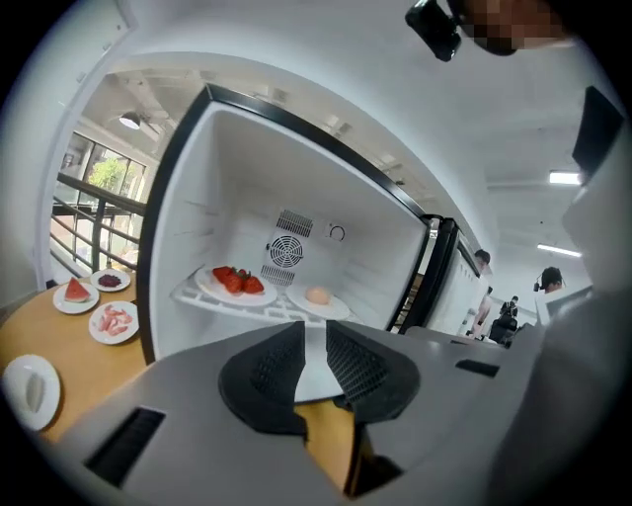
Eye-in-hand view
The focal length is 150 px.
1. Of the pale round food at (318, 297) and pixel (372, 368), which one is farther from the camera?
pale round food at (318, 297)
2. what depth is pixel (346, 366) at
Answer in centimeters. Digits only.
8.2
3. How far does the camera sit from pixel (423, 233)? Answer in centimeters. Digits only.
24.4
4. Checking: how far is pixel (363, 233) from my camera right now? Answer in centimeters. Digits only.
37.8
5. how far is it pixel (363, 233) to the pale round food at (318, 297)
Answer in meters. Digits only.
0.201
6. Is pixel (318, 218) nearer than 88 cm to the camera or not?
Yes.
